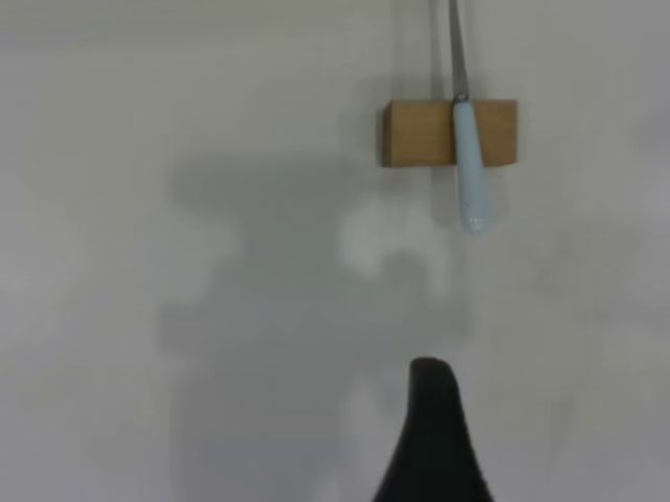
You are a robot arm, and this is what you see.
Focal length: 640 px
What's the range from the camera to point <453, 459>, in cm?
approx. 8.9 cm

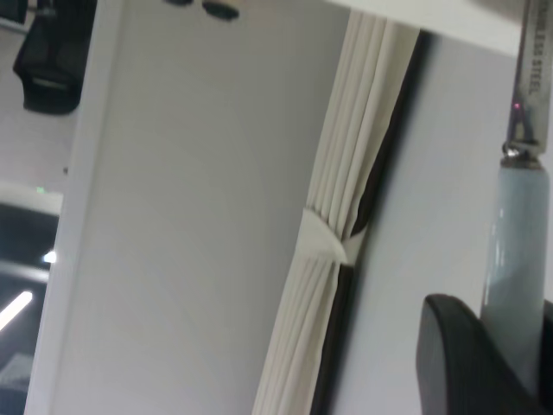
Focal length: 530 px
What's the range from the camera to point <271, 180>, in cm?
approx. 140.3 cm

